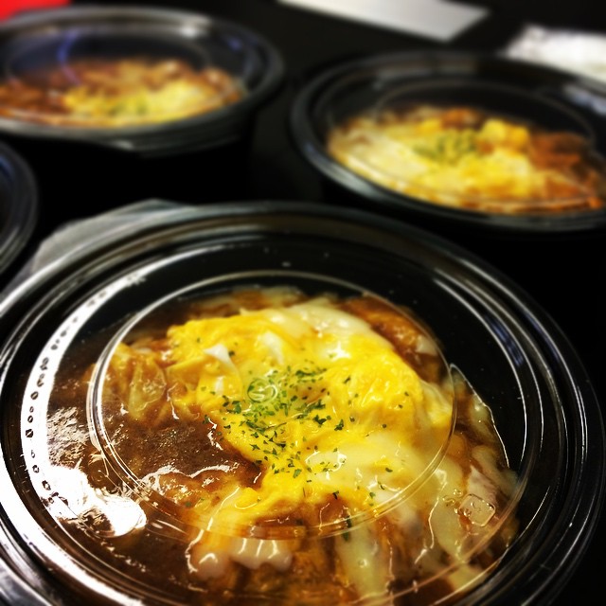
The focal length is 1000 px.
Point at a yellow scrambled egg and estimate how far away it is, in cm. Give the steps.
Location: (308, 405)
Edges: (171, 354), (436, 454)
Size in pixels = sqrt((436 - 171)^2 + (454 - 354)^2) = 283 px
True size: about 8.2 cm
Depth = focal length * true size / size in pixels = 1000 * 8.2 / 283 = 29.0 cm
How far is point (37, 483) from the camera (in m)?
0.267
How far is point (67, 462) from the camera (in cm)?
27.3
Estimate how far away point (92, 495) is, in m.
0.267
